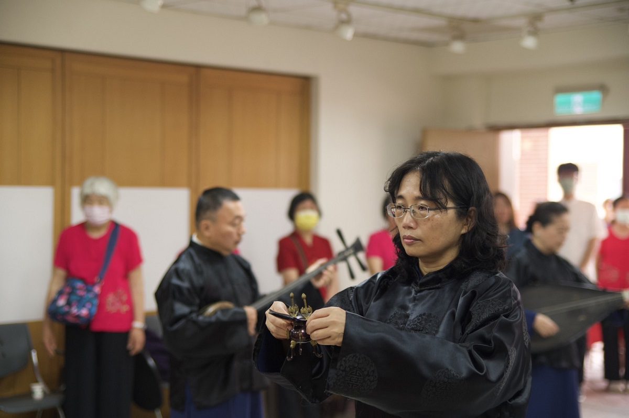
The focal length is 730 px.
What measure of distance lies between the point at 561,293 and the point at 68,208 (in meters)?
3.44

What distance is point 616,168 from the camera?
1061 cm

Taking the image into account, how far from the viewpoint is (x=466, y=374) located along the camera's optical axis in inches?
66.4

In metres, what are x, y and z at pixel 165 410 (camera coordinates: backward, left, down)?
(-5.77, 1.17, 1.60)

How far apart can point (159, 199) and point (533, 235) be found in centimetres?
292

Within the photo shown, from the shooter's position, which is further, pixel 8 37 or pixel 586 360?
pixel 586 360

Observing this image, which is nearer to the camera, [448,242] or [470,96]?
[448,242]

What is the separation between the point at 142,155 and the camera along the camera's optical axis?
5742mm

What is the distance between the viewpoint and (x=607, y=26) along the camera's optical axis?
6352 millimetres

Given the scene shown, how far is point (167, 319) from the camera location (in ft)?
10.9

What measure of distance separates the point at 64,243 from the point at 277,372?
309cm

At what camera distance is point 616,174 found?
10594 millimetres

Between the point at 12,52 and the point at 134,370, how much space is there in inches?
93.4

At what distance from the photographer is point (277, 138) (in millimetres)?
6602

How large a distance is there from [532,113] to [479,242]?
564 centimetres

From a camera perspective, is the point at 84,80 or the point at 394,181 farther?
the point at 84,80

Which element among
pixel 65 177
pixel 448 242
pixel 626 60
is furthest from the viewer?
pixel 626 60

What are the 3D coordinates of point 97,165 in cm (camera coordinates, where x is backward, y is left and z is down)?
(-551, 163, -33)

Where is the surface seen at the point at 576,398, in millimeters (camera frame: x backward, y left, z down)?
(-4090, -1468, 1060)

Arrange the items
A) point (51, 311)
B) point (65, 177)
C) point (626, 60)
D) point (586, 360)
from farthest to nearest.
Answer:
point (586, 360) → point (626, 60) → point (65, 177) → point (51, 311)

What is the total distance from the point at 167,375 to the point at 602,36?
4622mm

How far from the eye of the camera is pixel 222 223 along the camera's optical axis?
3.53 meters

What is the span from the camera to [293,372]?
1940mm
